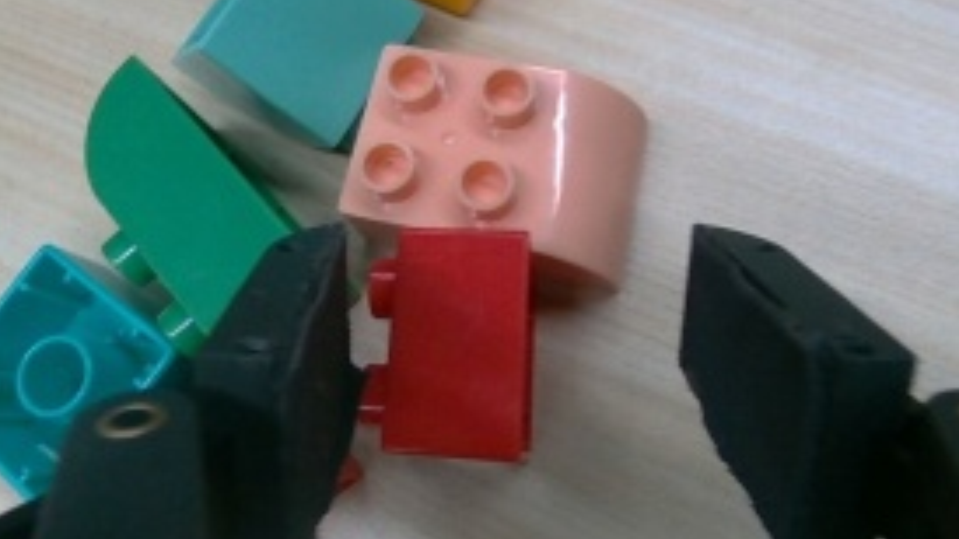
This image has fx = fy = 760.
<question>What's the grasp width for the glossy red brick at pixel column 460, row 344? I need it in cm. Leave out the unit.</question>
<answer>1.8</answer>
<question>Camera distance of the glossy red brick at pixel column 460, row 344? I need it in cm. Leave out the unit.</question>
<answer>9.3</answer>
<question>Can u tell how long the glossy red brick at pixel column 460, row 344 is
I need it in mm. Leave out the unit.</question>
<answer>27</answer>
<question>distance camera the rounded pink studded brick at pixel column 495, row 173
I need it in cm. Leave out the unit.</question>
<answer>12.1</answer>
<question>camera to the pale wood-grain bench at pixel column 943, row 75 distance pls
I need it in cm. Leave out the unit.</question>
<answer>13.8</answer>
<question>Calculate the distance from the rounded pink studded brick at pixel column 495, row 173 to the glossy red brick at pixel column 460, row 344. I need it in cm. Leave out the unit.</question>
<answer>3.7</answer>
